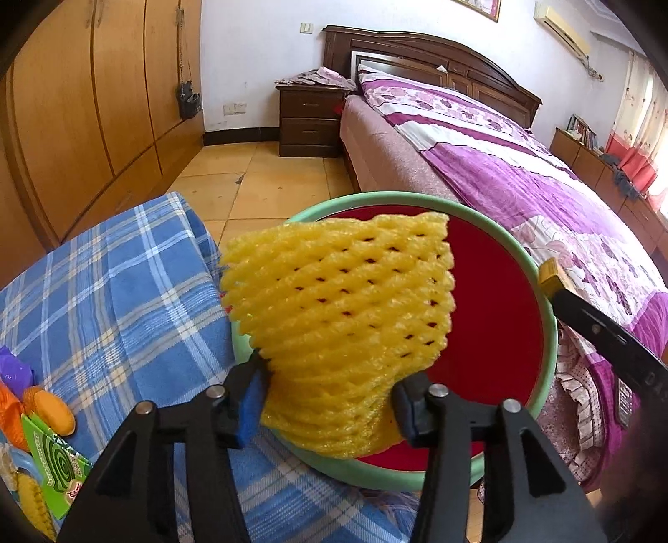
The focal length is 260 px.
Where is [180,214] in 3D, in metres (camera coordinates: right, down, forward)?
(-0.166, -0.068, 0.244)

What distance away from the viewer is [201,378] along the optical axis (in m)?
0.136

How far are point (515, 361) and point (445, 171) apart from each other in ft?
1.849

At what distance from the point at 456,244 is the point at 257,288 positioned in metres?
0.225

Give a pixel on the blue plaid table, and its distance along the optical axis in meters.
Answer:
[125, 293], 0.168 meters

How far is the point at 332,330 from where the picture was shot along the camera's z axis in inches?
2.85

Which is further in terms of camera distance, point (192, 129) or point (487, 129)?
point (192, 129)

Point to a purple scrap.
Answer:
(15,372)

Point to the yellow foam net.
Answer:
[347,318]

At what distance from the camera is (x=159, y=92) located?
86.1 centimetres

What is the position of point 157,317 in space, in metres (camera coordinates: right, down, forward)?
(-0.129, 0.031, 0.159)

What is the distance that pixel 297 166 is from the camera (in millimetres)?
1546

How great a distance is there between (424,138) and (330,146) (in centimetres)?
100.6

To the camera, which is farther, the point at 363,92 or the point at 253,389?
the point at 363,92

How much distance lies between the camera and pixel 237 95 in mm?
1492

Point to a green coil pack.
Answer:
(54,460)

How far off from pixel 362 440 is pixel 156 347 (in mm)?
147

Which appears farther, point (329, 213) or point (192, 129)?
point (192, 129)

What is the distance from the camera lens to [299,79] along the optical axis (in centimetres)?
130.0

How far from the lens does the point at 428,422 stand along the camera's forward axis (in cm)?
6.4

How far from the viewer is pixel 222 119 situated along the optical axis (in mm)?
1618
